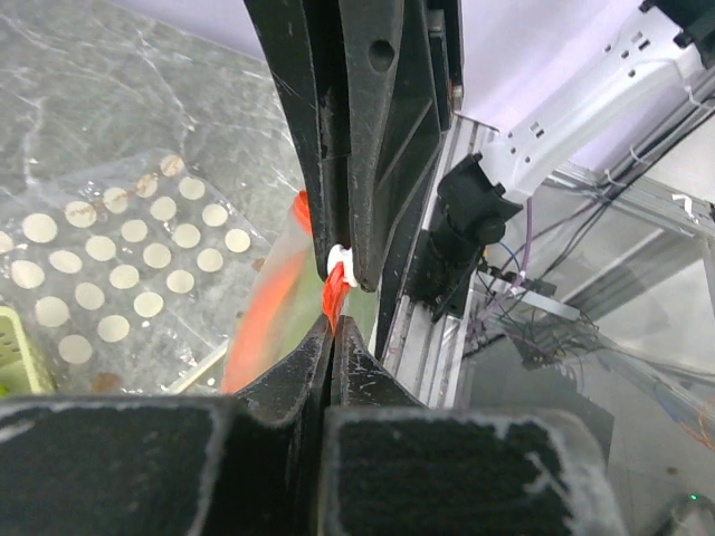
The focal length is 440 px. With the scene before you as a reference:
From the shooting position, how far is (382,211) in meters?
0.165

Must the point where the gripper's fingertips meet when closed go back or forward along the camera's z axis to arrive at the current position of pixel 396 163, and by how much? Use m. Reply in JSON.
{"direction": "forward", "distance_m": 0.028}

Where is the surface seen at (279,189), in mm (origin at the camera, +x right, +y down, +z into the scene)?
(-103, -110, 592)

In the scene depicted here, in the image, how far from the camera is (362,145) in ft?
0.478

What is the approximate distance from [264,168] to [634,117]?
0.566 metres

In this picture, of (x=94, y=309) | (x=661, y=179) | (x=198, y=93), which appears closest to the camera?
(x=94, y=309)

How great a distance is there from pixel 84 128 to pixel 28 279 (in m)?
0.229

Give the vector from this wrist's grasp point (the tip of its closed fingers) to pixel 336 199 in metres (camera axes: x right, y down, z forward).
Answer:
(-0.009, -0.046, 0.017)

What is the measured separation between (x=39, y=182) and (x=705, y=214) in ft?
3.421

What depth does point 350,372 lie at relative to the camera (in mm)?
98

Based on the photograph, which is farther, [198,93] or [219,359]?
[198,93]

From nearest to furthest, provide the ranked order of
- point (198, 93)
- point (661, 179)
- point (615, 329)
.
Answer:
point (198, 93)
point (661, 179)
point (615, 329)

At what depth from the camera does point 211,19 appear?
0.736 metres

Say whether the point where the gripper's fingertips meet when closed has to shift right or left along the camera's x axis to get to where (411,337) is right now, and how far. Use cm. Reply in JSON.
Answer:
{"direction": "right", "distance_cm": 6.5}

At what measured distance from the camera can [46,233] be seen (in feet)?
1.587

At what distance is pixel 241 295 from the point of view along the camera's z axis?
501 mm

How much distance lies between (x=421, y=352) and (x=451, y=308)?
2.79 inches

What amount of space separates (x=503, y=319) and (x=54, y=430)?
1.078 metres

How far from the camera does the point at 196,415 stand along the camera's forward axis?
0.127 feet

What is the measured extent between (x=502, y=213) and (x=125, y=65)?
1.926 feet

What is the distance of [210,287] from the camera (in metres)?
0.497

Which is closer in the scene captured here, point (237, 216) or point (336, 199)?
point (336, 199)

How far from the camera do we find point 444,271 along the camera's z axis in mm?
568

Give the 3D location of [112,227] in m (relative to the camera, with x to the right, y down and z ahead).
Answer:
(-0.285, -0.051, 0.507)

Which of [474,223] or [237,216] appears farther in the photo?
[237,216]

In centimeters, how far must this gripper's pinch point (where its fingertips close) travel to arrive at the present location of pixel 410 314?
39.7

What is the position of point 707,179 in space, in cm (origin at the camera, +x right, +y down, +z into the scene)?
(69.4, -18.1, 85.5)
